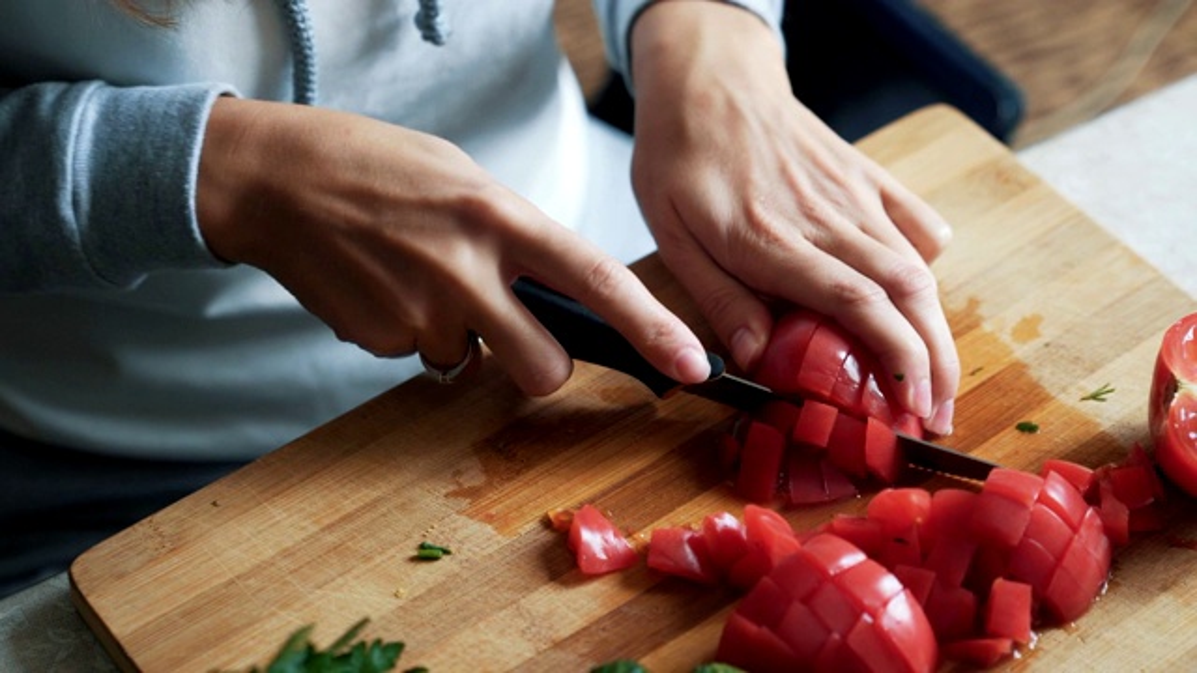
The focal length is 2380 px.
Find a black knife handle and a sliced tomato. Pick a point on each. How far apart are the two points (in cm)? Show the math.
Black knife handle: pixel (593, 335), depth ≈ 74.7 cm
Sliced tomato: pixel (786, 350), depth ≈ 75.1 cm
Offset across the image ≈ 6.1 cm
Depth offset = 75.1 - 74.7 = 0.4 cm
Straight-line distance = sqrt(offset across the image^2 + depth offset^2) = sqrt(6.1^2 + 0.4^2) = 6.1 cm
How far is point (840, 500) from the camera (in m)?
0.74
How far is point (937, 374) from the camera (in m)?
0.75
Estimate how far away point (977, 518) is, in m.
0.70
